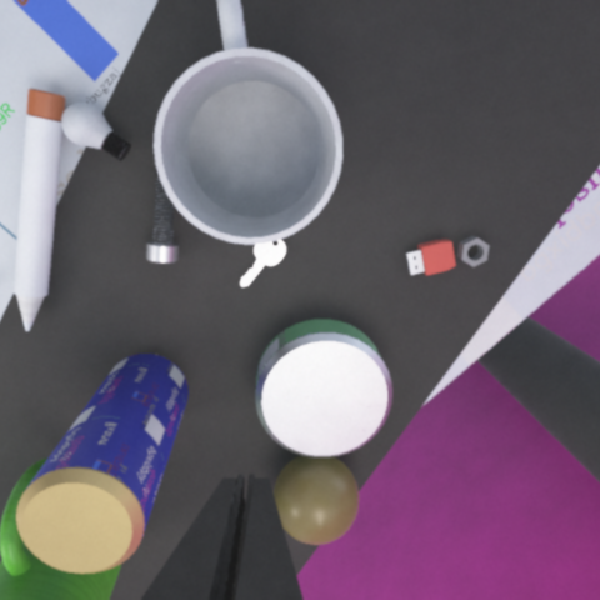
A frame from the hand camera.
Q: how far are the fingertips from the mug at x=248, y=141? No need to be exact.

approx. 25 cm

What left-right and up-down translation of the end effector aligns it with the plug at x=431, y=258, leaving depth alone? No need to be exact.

right by 9 cm, up by 1 cm

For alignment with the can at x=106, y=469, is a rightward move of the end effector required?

no

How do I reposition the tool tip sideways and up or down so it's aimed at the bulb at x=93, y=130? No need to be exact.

left by 10 cm, up by 8 cm

